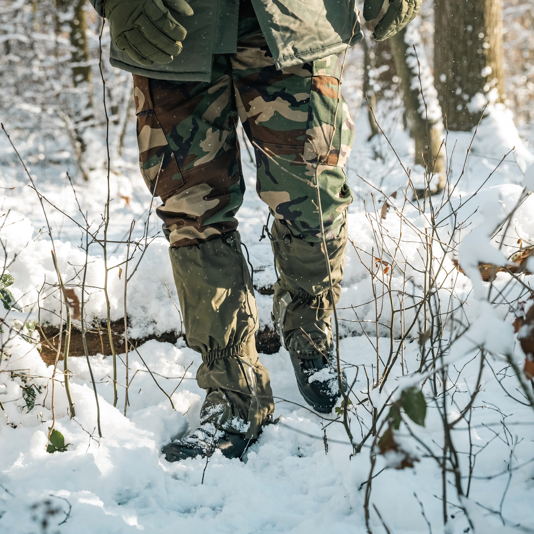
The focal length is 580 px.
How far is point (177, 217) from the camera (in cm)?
131.3
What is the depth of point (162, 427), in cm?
129.0
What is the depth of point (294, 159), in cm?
129.2
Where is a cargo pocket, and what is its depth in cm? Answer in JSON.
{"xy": [154, 144], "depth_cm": 130.1}
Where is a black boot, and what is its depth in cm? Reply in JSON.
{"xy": [206, 444], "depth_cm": 123.1}
